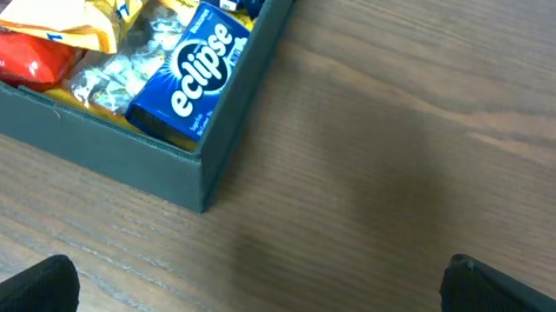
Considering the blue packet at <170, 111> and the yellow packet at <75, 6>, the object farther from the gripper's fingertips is the yellow packet.
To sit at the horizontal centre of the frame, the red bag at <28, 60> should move right.
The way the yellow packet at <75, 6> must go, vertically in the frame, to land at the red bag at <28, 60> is down.
